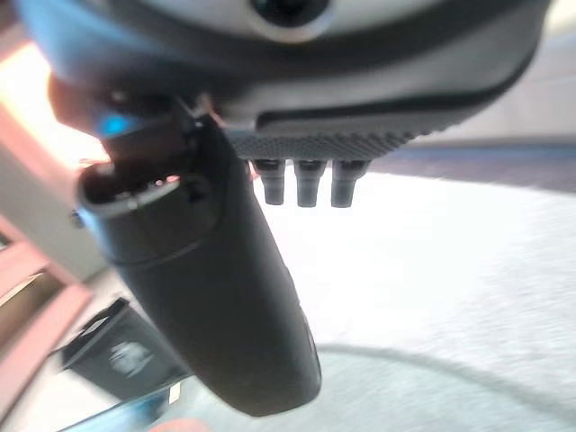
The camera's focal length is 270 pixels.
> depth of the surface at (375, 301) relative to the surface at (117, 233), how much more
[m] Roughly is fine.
0.63 m
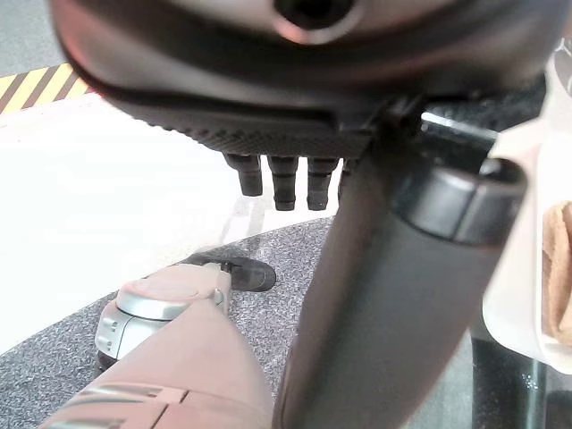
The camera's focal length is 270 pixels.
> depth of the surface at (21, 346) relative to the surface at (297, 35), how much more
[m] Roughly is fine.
0.44 m
